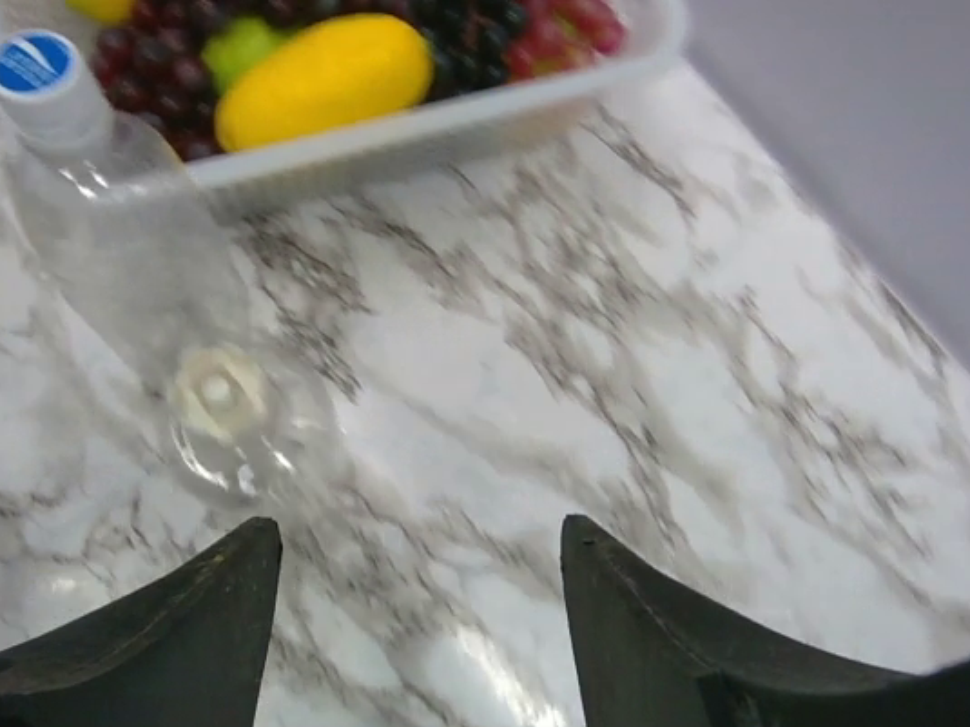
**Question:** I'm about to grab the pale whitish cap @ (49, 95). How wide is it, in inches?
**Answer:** 1.2

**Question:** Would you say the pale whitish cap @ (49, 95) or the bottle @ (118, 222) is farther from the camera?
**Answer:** bottle

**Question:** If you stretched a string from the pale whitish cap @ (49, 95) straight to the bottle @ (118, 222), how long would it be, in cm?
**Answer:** 5.5

